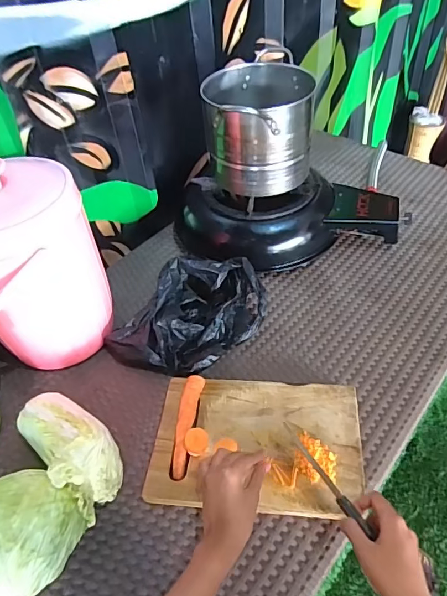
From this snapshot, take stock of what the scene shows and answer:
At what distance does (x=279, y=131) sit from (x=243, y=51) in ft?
1.407

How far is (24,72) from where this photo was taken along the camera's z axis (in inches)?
28.79

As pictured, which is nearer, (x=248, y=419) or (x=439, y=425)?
(x=248, y=419)

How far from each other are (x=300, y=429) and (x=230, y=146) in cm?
54.9

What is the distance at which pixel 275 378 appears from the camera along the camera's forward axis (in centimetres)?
72.9

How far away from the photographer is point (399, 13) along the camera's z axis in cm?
159.8

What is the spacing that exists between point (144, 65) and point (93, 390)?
2.079ft

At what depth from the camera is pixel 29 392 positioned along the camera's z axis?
75.9 cm

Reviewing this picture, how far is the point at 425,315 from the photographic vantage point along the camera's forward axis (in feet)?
2.638

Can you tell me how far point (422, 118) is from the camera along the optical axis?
6.185ft

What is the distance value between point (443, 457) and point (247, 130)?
127.4 cm

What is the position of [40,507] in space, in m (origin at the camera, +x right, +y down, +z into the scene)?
(-0.220, 0.252, 0.518)

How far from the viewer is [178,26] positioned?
0.930 metres

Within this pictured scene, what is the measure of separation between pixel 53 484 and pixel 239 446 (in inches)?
9.83

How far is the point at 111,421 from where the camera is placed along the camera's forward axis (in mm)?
695

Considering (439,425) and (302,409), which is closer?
(302,409)

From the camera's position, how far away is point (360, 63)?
153.7cm

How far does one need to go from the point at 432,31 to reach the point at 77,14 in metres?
1.686

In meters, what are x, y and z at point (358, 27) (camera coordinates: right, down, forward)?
(0.437, -0.871, 1.444)

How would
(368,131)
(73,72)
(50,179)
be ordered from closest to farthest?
(50,179)
(73,72)
(368,131)

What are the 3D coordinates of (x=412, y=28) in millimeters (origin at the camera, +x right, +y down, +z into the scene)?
(746, -1055, 1745)

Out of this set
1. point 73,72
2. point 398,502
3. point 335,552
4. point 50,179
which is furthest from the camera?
point 398,502

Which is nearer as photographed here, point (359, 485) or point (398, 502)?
point (359, 485)
